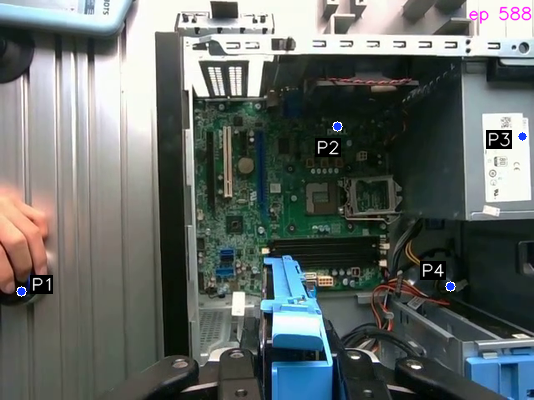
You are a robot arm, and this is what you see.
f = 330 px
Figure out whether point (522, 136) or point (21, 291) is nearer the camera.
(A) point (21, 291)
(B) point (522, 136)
(B) point (522, 136)

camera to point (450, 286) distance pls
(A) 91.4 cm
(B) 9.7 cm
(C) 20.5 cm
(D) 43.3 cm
(D) 43.3 cm

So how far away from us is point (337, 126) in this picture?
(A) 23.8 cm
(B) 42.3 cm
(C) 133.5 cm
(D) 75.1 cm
(B) 42.3 cm

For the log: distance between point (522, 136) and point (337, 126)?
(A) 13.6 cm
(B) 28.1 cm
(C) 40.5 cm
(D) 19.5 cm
(D) 19.5 cm

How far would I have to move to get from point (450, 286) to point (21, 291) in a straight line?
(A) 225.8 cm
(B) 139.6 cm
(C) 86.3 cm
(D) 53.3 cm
(D) 53.3 cm

